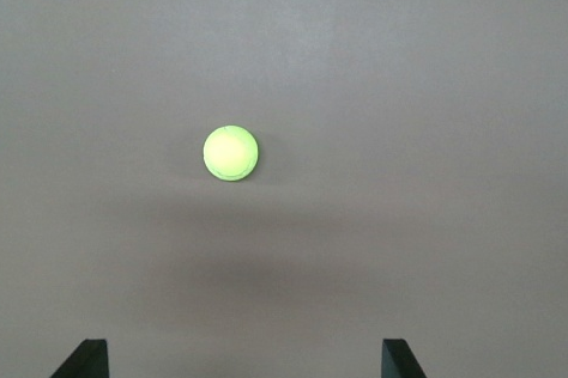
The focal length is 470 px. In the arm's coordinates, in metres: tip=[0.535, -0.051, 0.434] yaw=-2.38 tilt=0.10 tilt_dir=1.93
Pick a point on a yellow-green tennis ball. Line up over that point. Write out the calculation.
Yellow-green tennis ball: at (230, 148)
Where the gripper would land: (280, 160)
Offset right in the image ≈ -0.058 m
Offset up in the image ≈ 0.021 m
Image right, in the arm's axes = (cos(yaw), sin(yaw)) = (cos(-2.38), sin(-2.38)) = (-0.724, -0.690)
Image up, in the arm's axes = (-sin(yaw), cos(yaw)) = (0.690, -0.724)
Move = offset right × image right + offset up × image up = -0.058 × (-0.724, -0.690) + 0.021 × (0.690, -0.724) = (0.056, 0.025) m
Goal = tip + move = (0.535, -0.051) + (0.056, 0.025) = (0.591, -0.026) m
Length of the move = √(0.056² + 0.025²) = 0.061 m
Already lined up (within 0.02 m)? 0.061 ≥ 0.02, so no
